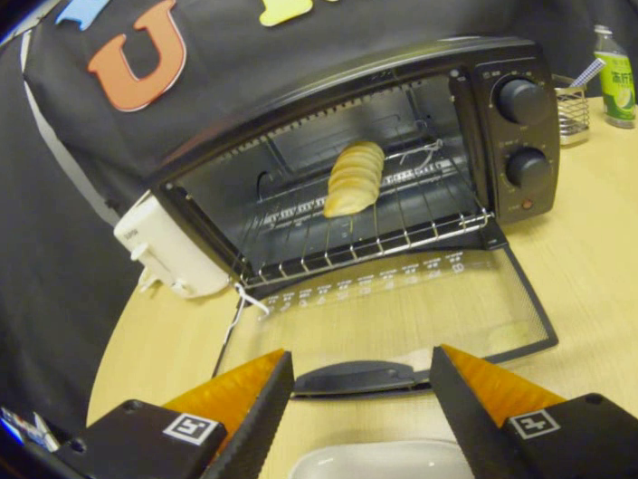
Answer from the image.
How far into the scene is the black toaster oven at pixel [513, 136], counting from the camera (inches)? approx. 6.2 inches
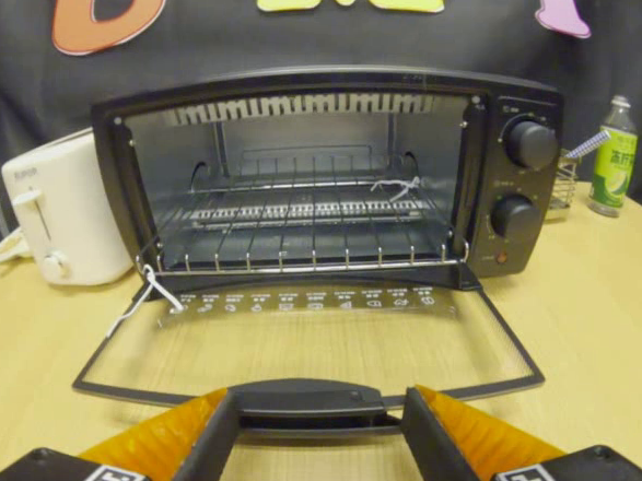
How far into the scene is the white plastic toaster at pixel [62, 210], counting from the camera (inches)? approx. 9.7 inches
